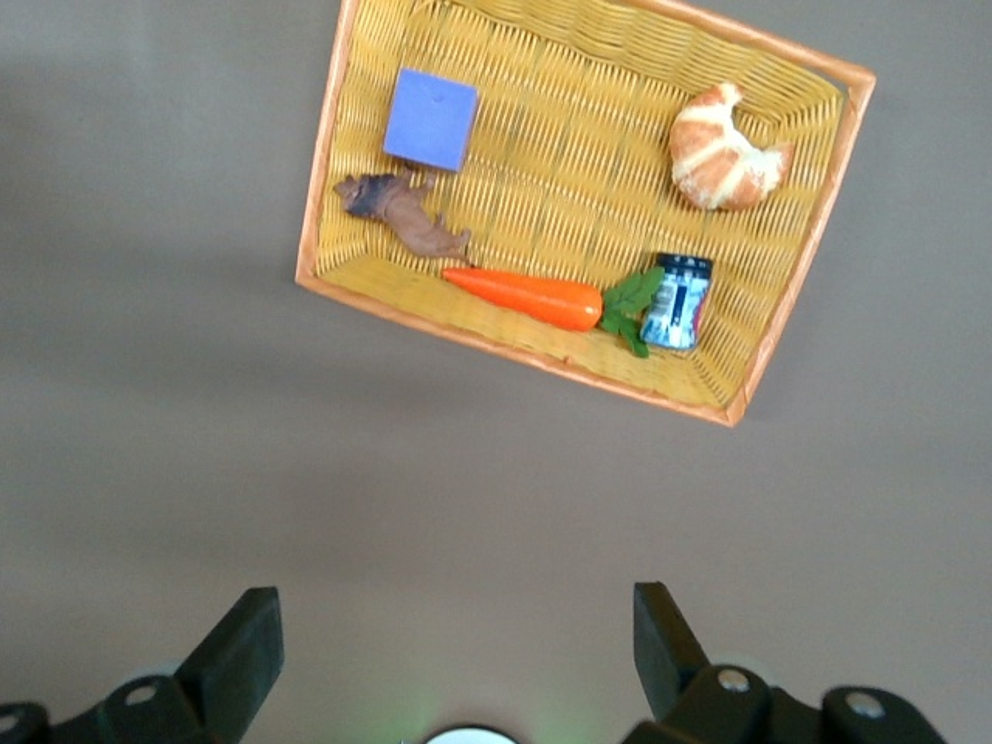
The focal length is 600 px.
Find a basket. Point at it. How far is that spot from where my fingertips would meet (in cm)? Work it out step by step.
Where the fingertips would meet: at (460, 592), depth ≈ 16.4 cm
Basket: at (563, 192), depth ≈ 51.9 cm
Forward = object depth - fingertip depth = 51.9 - 16.4 = 35.5 cm
Right of the fingertips ≈ 6.6 cm
Down from the fingertips ≈ -21.7 cm
Distance = √(forward² + right² + down²) = √(35.5² + 6.6² + (-21.7)²) = 42.1 cm
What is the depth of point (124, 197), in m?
0.542
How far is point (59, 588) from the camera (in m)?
0.654
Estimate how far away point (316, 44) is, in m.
0.500
